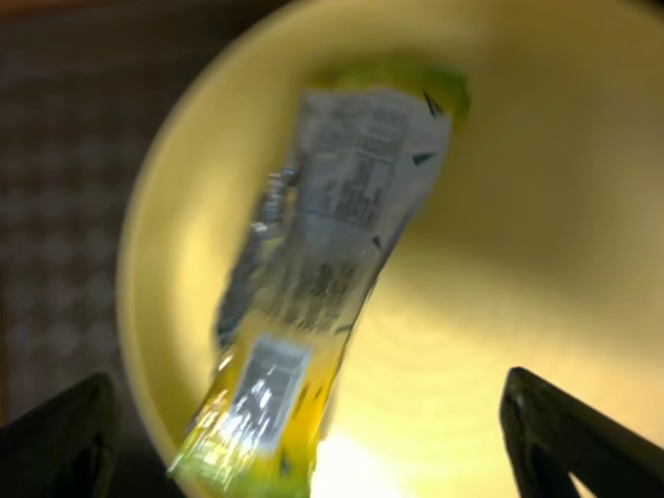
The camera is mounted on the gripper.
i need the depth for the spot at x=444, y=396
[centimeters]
About 14.9 centimeters.

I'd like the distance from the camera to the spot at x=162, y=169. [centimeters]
Estimated at 13.9 centimeters.

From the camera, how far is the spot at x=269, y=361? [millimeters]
Approximately 127 millimeters.

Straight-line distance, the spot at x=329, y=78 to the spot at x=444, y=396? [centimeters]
Around 10.7 centimeters.

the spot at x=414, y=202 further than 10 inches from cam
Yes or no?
no

